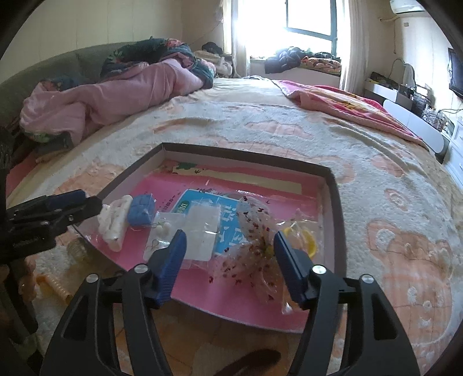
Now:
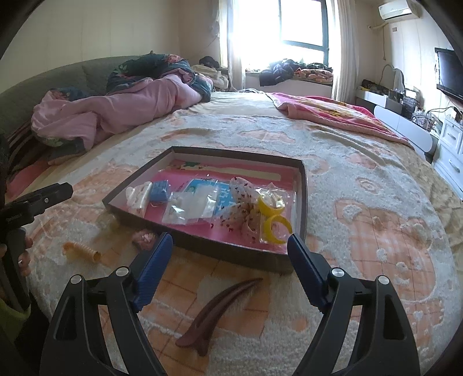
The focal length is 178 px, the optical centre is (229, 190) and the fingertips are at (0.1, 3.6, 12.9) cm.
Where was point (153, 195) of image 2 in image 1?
[131, 218]
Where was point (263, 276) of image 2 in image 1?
[280, 345]
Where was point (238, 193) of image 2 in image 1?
[248, 222]
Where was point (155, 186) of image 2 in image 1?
[135, 203]
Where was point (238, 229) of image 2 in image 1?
[249, 278]
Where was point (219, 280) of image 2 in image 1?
[221, 351]
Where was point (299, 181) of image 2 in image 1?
[326, 196]
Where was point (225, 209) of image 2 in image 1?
[230, 252]
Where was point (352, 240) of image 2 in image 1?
[386, 280]
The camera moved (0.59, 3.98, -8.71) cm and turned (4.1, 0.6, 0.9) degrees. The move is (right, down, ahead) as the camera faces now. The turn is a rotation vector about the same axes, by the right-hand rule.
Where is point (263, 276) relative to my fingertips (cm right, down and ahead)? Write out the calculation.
In image 1: (280, 345)
Lens distortion: too large to triangulate
Depth ~ 18.0 cm
Right of the camera ~ 3.8 cm
Down from the camera ~ 9.7 cm
From the fingertips = (right, down, depth) - fingertips = (3.8, 9.7, 18.0) - (0.1, 3.6, 12.9) = (3.7, 6.1, 5.1) cm
Is that point where the fingertips would close? no
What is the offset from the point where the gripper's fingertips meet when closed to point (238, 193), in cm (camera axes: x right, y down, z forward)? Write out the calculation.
In image 1: (248, 222)
Lens distortion: small
Corrected for the turn = (248, 222) rotated by (-4.1, -0.6, -0.9) degrees = (247, 235)
Disparity in y = 235 - 193 = 42 px
Pixels from centre = 235 - 190 = 45 px
Depth = (focal length * move down - pixels from centre * move ahead) / disparity = (178 * 3.98 - 45 * (-8.71)) / 42 = (708.44 - (-391.95)) / 42 = 1100.39 / 42 = 26.2 cm
Right of the camera = (x - centre x) * depth / focal length = (238 - 229) * 26.2 / 178 = 1.3 cm
Down from the camera = (y - centre y) * depth / focal length = (193 - 190) * 26.2 / 178 = 0.4 cm
From the fingertips = (right, down, depth) - fingertips = (1.3, 0.4, 26.2) - (0.1, 3.6, 12.9) = (1.2, -3.2, 13.3) cm
Is that point where the fingertips would close? no
